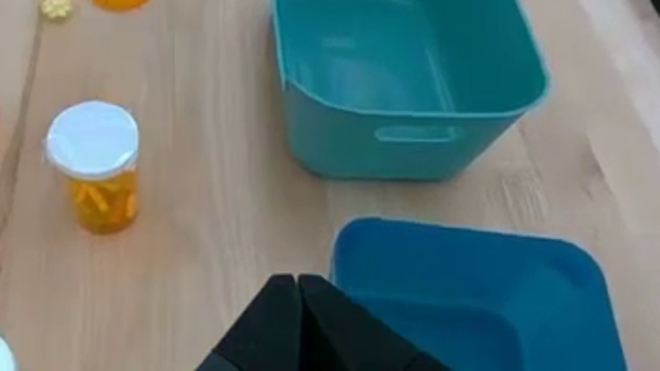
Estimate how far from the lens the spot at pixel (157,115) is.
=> Around 15.0 inches
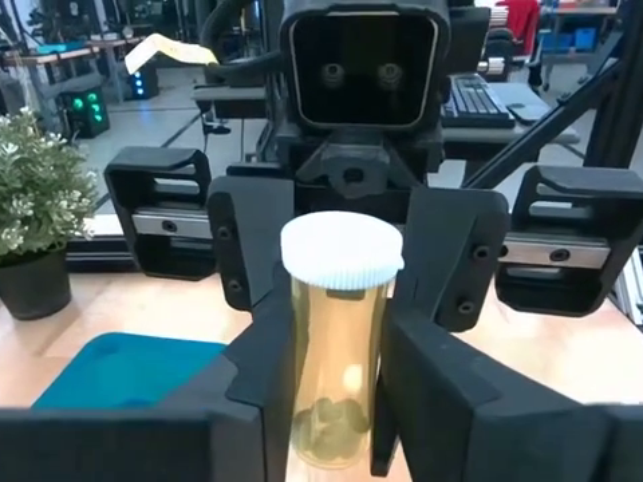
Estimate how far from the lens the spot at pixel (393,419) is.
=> Around 3.7 inches
